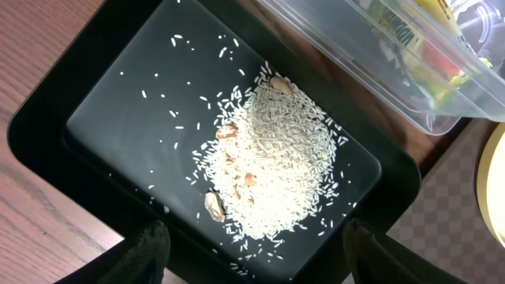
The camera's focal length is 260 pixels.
claw alignment to the container @ <430, 75> (metres; positive means right and up) ... (0.129, 0.035)
measured fingertip distance to the black tray @ <91, 144> (metres) ... 0.190
the container @ <430, 75> approach depth from fingertips (metres) ... 0.117
